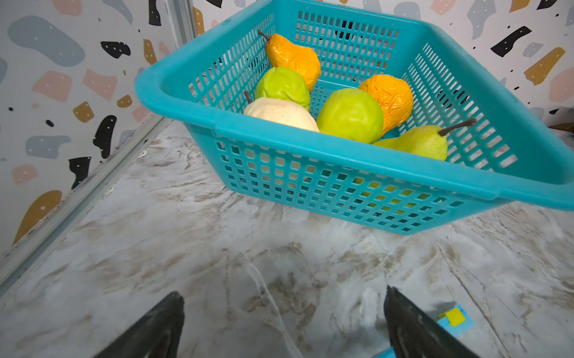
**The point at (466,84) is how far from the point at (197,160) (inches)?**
About 11.1 in.

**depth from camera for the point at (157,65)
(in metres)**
About 0.131 m.

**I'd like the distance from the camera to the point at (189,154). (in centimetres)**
About 23.2 cm.

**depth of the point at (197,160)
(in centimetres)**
About 22.8 cm.

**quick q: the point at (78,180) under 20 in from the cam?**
Yes.

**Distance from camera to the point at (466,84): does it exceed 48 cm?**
No.

